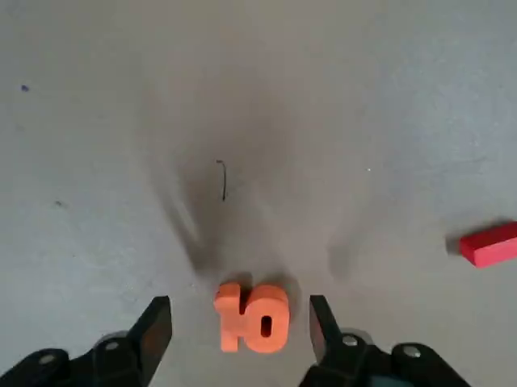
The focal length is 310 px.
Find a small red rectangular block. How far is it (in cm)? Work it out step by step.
Position in the image: (487, 247)
Edges: (486, 229), (496, 262)
Size in pixels = √((496 - 486)² + (262 - 229)²) = 34 px
Physical size ≈ 1.7 cm
Depth = focal length · physical size / size in pixels = 310 · 1.7 / 34 = 15.5 cm
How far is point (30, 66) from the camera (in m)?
0.137
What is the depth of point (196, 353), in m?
0.188
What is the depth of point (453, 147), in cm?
14.7
